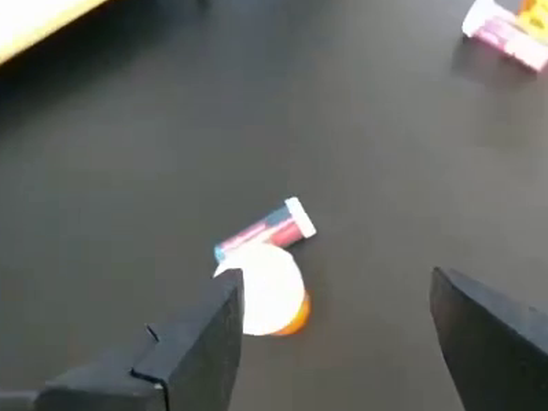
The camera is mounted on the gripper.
### Out of the white cap located at x=268, y=292 and the small pink bottle located at x=268, y=230, which one is the farther away?
The small pink bottle

### Out of pixel x=223, y=209 and pixel x=370, y=358, which one is the farther away?
Pixel x=223, y=209

### Out of pixel x=158, y=347 and pixel x=301, y=28, which one is the farther away?
Pixel x=301, y=28

### Out of pixel x=392, y=29 and pixel x=217, y=371, which one is the farther away?
Pixel x=392, y=29

### depth of pixel x=83, y=399
1.7 inches

